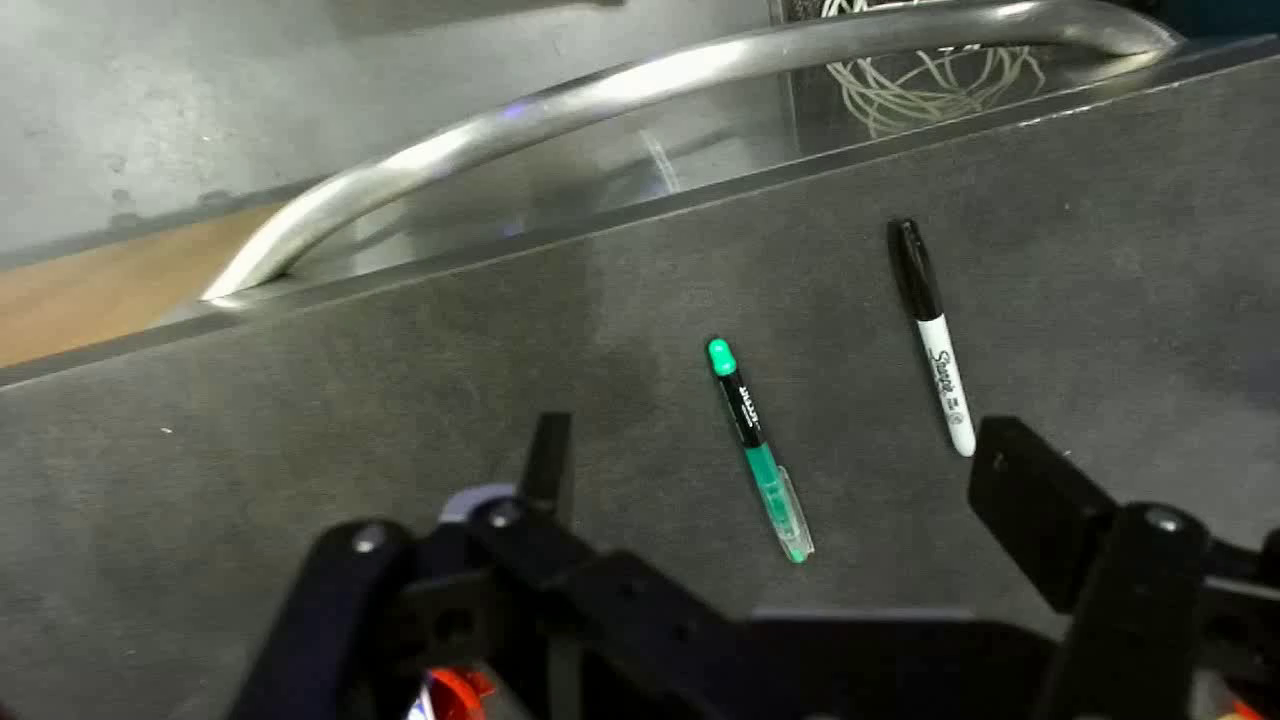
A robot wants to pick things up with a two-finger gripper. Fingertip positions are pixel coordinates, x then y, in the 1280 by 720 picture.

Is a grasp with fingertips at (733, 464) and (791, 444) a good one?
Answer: Yes

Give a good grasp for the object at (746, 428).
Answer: [[726, 469], [793, 439]]

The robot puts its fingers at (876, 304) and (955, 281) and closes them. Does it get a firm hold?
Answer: Yes

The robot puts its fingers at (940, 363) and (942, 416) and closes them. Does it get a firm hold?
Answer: No

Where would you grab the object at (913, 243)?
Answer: [[897, 352], [958, 324]]

